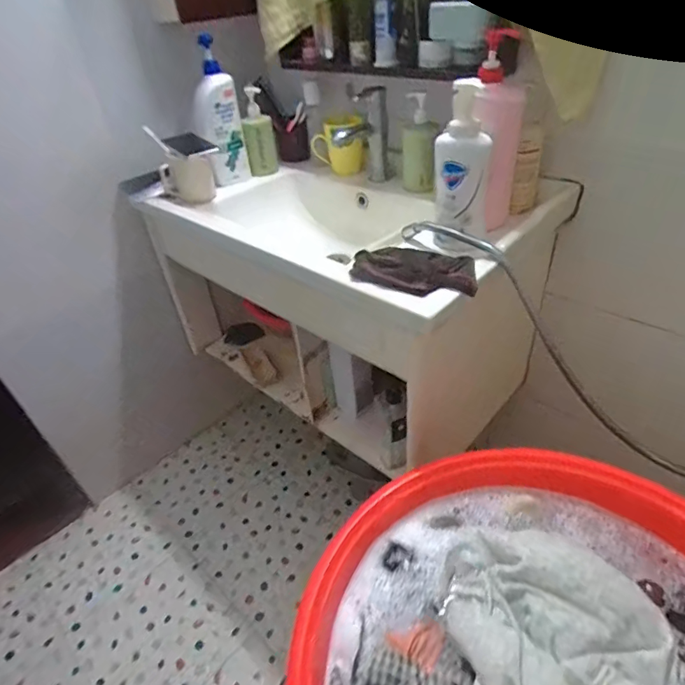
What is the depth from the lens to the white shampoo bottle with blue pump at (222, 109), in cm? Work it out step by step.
Edge pixels: (201, 32), (229, 185)
Real span across the view ≈ 33.9 cm
Apparent span = √((229 - 201)² + (185 - 32)²) = 156 px
Focal length ≈ 460 px
Distance = focal length · real span / apparent span = 460 · 33.9 / 156 = 100.0 cm
